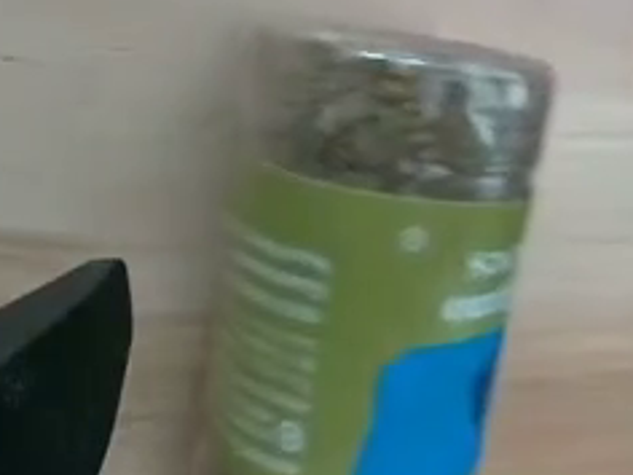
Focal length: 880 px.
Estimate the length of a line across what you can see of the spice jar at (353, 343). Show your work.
Real size ≈ 4.3 cm
Opposite edges: (211, 317), (494, 370)
Apparent size = √((494 − 211)² + (370 − 317)²) = 288 px
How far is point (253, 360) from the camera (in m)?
0.126
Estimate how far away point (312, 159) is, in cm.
11.9
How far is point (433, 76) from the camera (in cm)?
11.8
